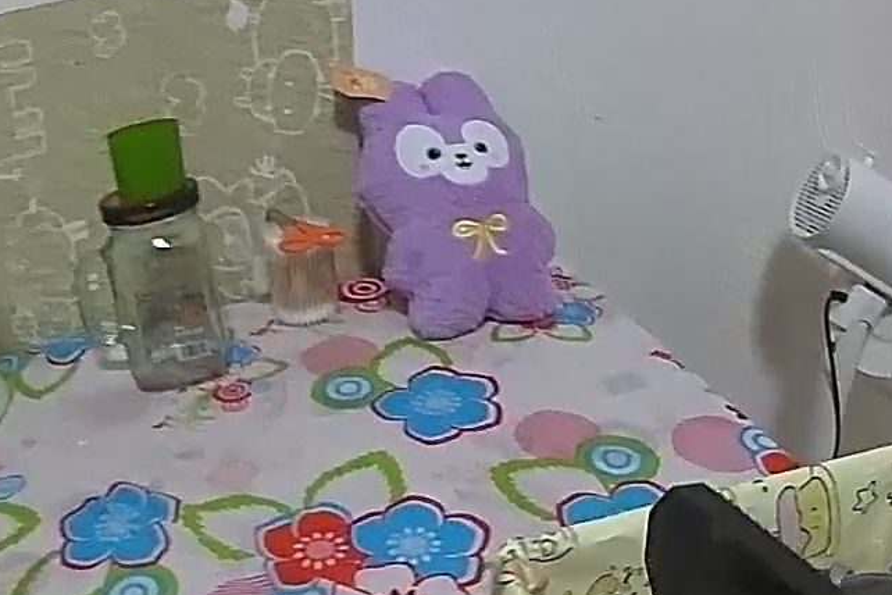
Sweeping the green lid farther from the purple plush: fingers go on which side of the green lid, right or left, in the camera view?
Right
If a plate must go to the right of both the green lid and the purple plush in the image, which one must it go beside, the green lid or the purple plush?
The purple plush
